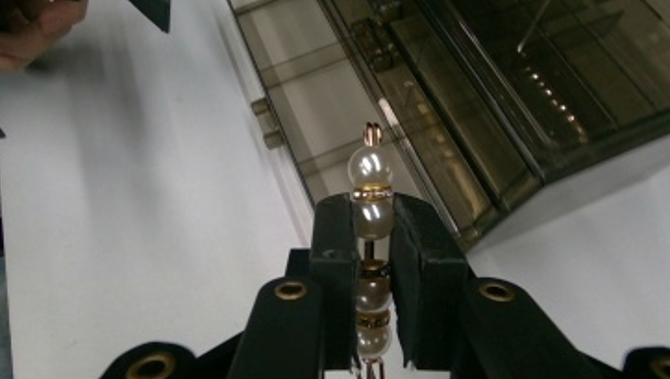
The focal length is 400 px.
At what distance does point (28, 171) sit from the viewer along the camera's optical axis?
252mm

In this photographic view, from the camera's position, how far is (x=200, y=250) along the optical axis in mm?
229

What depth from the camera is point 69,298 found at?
0.722ft

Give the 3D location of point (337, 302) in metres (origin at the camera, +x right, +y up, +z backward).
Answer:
(0.000, -0.020, -0.072)

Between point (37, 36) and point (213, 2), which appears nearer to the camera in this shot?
point (37, 36)

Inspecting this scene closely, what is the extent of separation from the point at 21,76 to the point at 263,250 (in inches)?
8.82

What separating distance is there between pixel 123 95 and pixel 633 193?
12.97 inches

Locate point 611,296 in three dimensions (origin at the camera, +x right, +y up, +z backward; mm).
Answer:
(146, -57, -212)

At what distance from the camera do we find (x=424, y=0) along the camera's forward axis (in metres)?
0.160

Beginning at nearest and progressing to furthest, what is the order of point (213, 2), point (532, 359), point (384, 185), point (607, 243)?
point (532, 359) < point (384, 185) < point (607, 243) < point (213, 2)

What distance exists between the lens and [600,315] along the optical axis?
0.208 m

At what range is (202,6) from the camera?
304 millimetres

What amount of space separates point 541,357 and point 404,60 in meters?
0.162

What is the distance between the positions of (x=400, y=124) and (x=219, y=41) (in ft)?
0.489

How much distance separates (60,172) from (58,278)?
6.9 cm

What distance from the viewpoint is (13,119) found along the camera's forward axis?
26.8cm

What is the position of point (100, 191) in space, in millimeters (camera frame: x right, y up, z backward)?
(-145, -1, -246)

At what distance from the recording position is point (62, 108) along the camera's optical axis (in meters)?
0.271

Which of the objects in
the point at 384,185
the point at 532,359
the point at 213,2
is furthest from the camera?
the point at 213,2

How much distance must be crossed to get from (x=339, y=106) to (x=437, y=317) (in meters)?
0.207

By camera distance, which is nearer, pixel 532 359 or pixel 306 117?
pixel 532 359

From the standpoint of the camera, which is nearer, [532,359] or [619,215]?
[532,359]

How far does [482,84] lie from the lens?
14.3 centimetres
